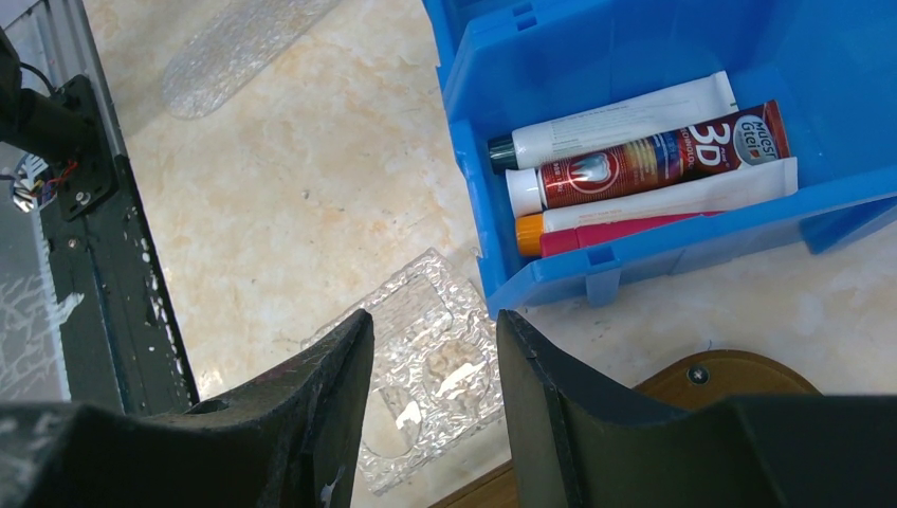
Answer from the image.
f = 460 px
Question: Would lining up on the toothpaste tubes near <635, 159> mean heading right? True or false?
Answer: true

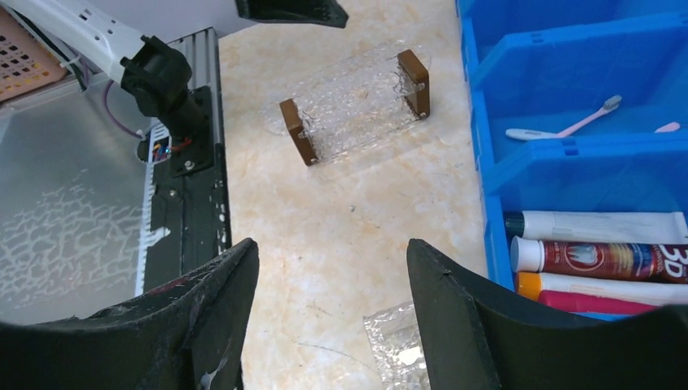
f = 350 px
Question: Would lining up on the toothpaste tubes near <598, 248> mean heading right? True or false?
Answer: true

